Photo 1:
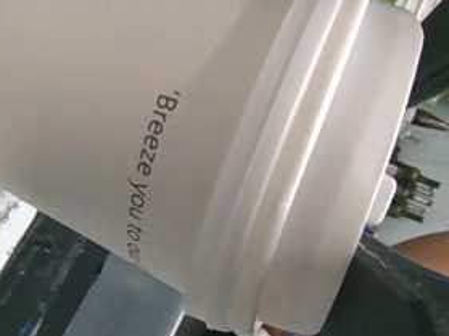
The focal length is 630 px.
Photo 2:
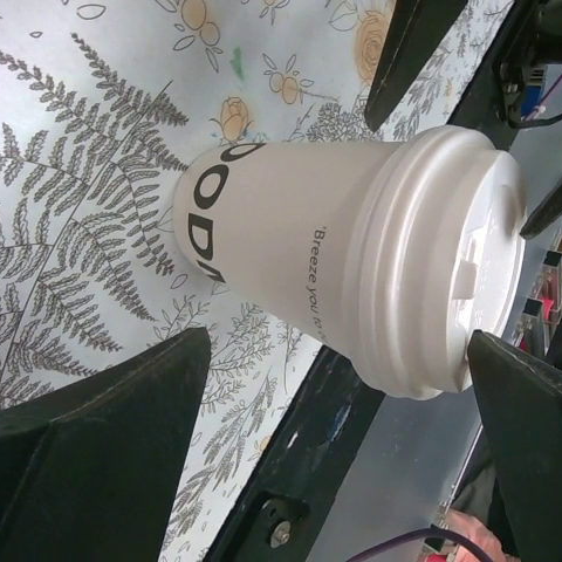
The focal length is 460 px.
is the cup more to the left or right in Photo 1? left
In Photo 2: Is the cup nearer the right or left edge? right
